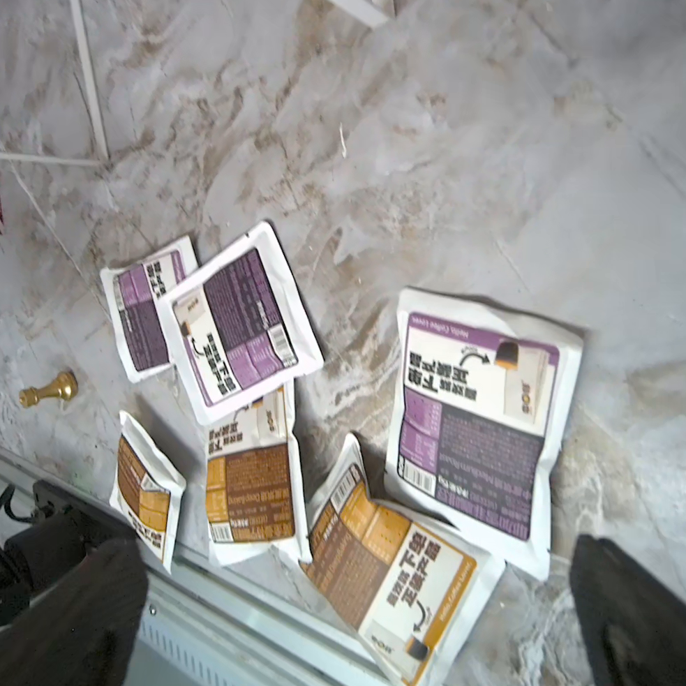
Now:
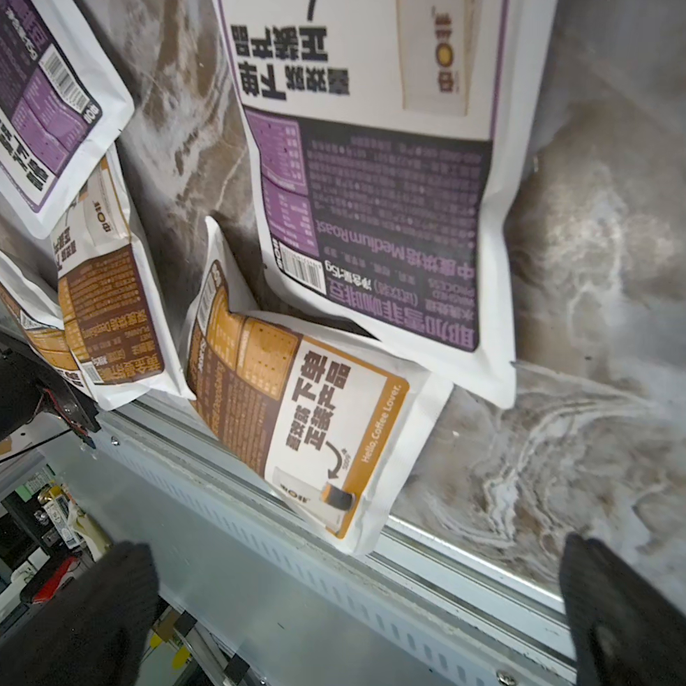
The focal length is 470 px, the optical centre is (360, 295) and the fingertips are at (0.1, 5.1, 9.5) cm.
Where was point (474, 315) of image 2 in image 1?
[528, 519]
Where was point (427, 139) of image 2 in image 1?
[514, 429]
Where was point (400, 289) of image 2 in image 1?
[486, 499]
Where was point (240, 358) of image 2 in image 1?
[368, 531]
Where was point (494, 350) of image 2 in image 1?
[538, 542]
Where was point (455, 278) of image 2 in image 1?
[521, 497]
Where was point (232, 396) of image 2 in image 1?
[350, 560]
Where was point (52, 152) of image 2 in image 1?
[249, 376]
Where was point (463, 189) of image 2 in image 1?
[530, 455]
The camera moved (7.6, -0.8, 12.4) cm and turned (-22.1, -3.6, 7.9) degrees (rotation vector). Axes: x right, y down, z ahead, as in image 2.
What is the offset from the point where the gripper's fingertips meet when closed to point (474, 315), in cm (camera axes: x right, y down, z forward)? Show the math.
In image 1: (528, 519)
Lens distortion: small
Corrected for the turn = (528, 519) rotated by (22.1, 3.6, -7.9) degrees = (561, 301)
Parallax in x = 561 − 474 = 87 px
Pixels from centre = 561 − 360 = 201 px
Depth = (focal length × move right − pixels from centre × move ahead) / parallax = (470 × 7.6 − 201 × 12.4) / 87 = (3572 − 2492.4) / 87 = 1079.6 / 87 = 12.4 cm
Right of the camera = (x − centre x) × depth / focal length = (474 − 360) × 12.4 / 470 = 3.0 cm
Down from the camera = (y − centre y) × depth / focal length = (315 − 295) × 12.4 / 470 = 0.5 cm
Offset = (right, down, depth) − fingertips = (3.0, 0.5, 12.4) − (0.1, 5.1, 9.5) = (2.9, -4.6, 2.9) cm
Is that point where the fingertips would close? no
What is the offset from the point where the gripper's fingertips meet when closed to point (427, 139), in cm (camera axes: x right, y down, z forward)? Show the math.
In image 1: (514, 429)
Lens distortion: small
Corrected for the turn = (514, 429) rotated by (22.1, 3.6, -7.9) degrees = (548, 221)
Parallax in x = 548 − 427 = 121 px
Pixels from centre = 548 − 360 = 188 px
Depth = (focal length × move right − pixels from centre × move ahead) / parallax = (470 × 7.6 − 188 × 12.4) / 121 = (3572 − 2331.2) / 121 = 1240.8 / 121 = 10.3 cm
Right of the camera ≈ 1.5 cm
Down from the camera ≈ -3.2 cm
Offset = (right, down, depth) − fingertips = (1.5, -3.2, 10.3) − (0.1, 5.1, 9.5) = (1.4, -8.3, 0.8) cm
Is that point where the fingertips would close? no
